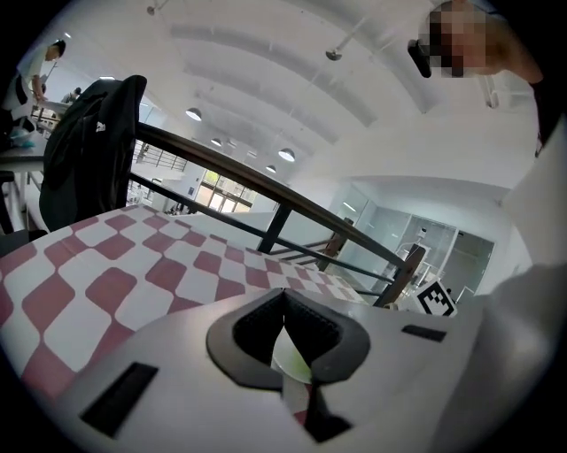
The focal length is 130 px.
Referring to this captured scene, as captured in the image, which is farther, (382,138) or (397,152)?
(382,138)

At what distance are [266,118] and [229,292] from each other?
5537 millimetres

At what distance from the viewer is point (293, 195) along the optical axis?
560 millimetres

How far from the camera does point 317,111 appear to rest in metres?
2.925

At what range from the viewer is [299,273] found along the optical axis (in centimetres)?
50.7

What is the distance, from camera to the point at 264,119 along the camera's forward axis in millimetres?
4123

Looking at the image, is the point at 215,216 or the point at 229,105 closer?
the point at 215,216

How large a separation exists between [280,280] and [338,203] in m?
3.462

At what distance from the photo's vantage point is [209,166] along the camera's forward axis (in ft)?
1.511

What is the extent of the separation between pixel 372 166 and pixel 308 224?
1.718 m

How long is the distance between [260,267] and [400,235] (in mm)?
4134

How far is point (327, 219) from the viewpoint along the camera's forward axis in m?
0.637

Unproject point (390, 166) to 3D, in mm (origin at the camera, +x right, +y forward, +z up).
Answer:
(1839, 1825, 1005)

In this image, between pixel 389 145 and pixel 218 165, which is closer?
pixel 218 165

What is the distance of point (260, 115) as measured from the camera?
13.081 ft

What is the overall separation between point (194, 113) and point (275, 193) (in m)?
4.638

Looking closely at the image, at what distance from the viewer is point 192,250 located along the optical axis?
315 millimetres

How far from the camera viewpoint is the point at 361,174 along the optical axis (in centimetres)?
245.1

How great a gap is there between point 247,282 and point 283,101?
15.148 ft

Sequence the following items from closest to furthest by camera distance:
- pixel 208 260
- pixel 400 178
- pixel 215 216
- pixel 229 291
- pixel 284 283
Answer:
1. pixel 229 291
2. pixel 208 260
3. pixel 284 283
4. pixel 215 216
5. pixel 400 178

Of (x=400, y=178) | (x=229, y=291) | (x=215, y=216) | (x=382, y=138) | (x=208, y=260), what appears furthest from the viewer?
(x=382, y=138)

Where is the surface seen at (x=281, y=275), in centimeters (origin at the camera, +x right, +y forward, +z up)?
(-0.5, 43.2, -16.9)

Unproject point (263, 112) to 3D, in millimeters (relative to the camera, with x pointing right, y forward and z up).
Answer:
(-662, 3811, 3906)
